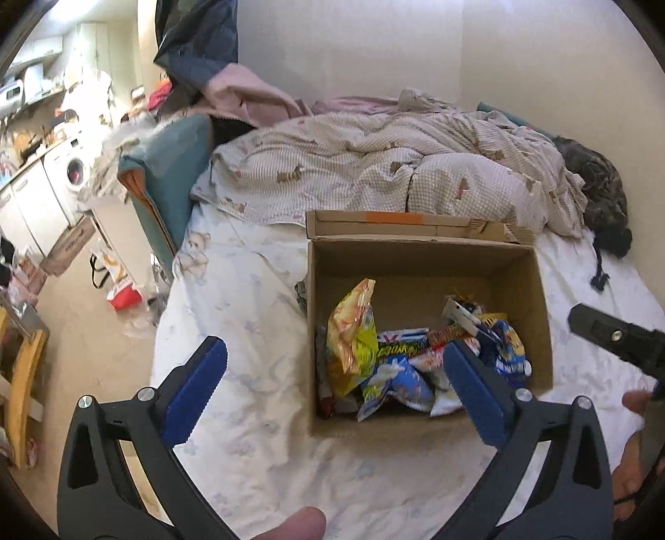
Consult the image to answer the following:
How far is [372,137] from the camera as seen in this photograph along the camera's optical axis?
1.967ft

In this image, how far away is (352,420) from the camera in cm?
22.8

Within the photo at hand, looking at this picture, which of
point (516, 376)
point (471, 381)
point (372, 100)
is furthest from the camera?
point (372, 100)

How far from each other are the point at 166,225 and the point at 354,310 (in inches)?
16.82

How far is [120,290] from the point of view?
2.728 ft

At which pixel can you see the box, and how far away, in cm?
[424,266], 30.8 cm

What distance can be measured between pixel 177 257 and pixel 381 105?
4.400 ft

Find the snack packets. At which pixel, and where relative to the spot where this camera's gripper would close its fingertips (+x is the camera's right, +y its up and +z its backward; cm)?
[399, 366], offset (6.7, -6.7, -11.1)

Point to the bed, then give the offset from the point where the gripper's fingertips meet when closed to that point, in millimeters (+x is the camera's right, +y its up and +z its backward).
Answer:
(249, 299), offset (-133, -18, -257)

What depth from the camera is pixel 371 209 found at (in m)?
0.521

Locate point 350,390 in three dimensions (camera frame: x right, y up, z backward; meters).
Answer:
(0.016, -0.124, -0.235)

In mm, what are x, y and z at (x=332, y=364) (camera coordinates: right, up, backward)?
(-1, -92, -227)

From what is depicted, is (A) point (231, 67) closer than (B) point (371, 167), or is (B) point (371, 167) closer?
(B) point (371, 167)

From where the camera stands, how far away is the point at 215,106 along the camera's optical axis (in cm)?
66.9

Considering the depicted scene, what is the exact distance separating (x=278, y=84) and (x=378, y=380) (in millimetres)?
1609

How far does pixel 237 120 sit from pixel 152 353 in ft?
2.966

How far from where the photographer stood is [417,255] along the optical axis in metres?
0.276

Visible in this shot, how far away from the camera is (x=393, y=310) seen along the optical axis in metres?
0.323

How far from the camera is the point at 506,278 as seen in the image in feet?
1.029

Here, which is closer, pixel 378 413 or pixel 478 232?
pixel 378 413
